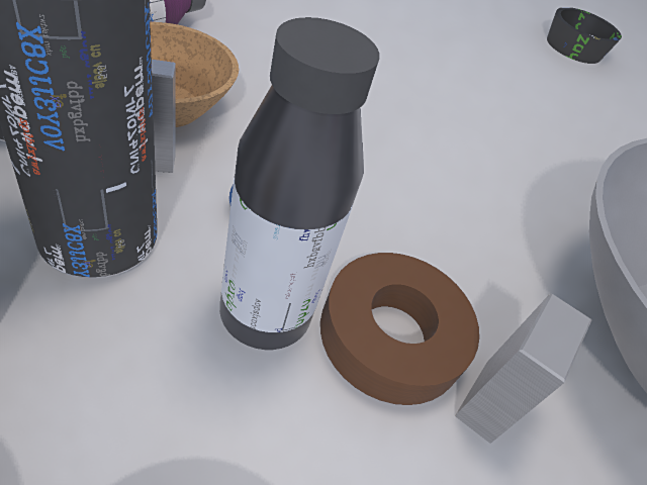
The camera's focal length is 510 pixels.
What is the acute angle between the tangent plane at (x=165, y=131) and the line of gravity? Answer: 0°.
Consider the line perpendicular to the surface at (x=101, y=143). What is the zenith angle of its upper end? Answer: 90°.
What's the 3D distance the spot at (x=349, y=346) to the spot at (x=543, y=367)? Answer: 7.5 cm.
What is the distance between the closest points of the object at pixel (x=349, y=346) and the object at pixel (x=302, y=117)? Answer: 0.4 cm.
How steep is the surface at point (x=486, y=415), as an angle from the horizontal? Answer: 90°.
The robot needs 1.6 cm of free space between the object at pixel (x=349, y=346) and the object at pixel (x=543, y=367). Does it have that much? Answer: Nope.
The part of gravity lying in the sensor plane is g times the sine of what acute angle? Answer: 43°.
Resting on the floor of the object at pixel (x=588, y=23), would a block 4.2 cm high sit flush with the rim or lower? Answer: Nope.
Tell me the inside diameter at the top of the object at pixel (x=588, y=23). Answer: 5.9 cm.
